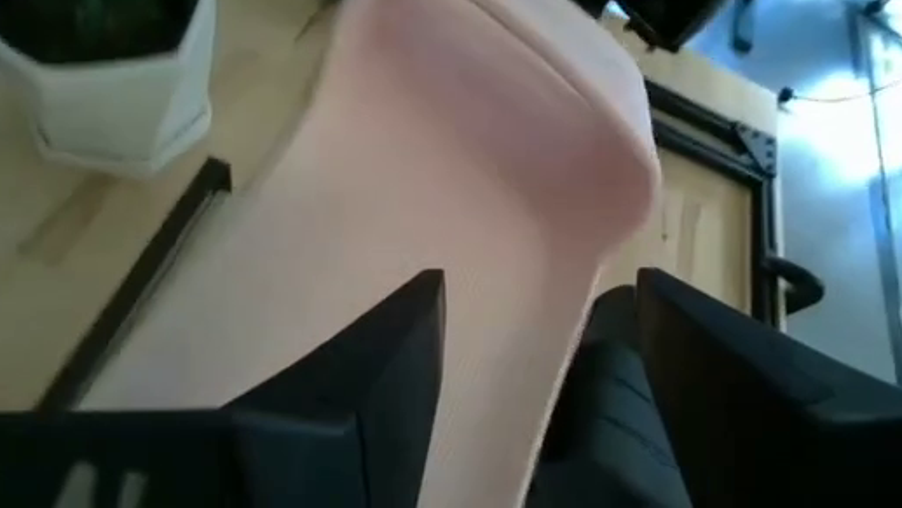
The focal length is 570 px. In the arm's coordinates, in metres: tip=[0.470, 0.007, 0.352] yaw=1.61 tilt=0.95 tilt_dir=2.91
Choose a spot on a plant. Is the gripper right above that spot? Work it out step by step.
Plant: at (86, 11)
Where the gripper would land: (329, 466)
Gap right in the picture ≈ -0.190 m
Gap up in the picture ≈ 0.222 m
Picture right, in the arm's axes = (cos(yaw), sin(yaw)) = (cos(1.61), sin(1.61)) = (-0.039, 0.999)
Picture up, in the arm's axes = (-sin(yaw), cos(yaw)) = (-0.999, -0.039)
Move = gap right * picture right + gap up * picture up = -0.190 * (-0.039, 0.999) + 0.222 * (-0.999, -0.039) = (-0.214, -0.198) m
Goal = tip + move = (0.470, 0.007) + (-0.214, -0.198) = (0.256, -0.191) m
Length of the move = sqrt((-0.214)^2 + (-0.198)^2) = 0.292 m
Lined up (within 0.02 m)? 0.292 >= 0.02, so no
